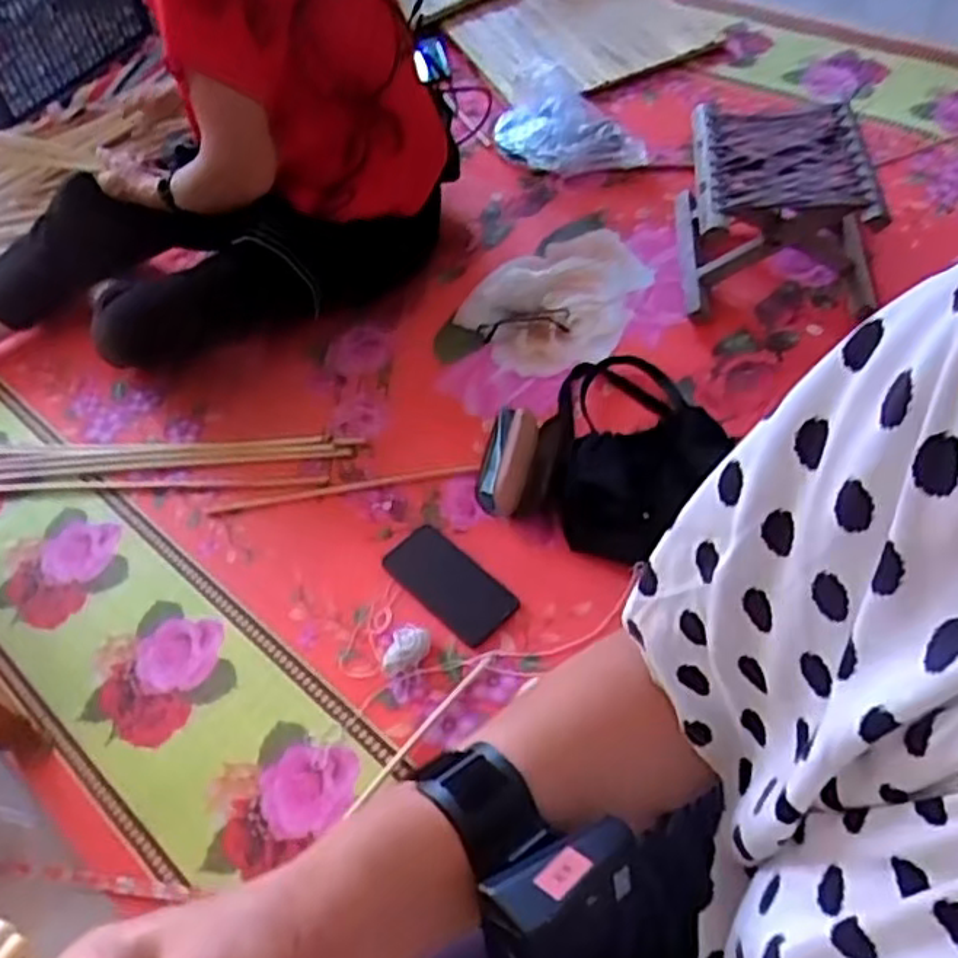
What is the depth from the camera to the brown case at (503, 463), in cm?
104.9
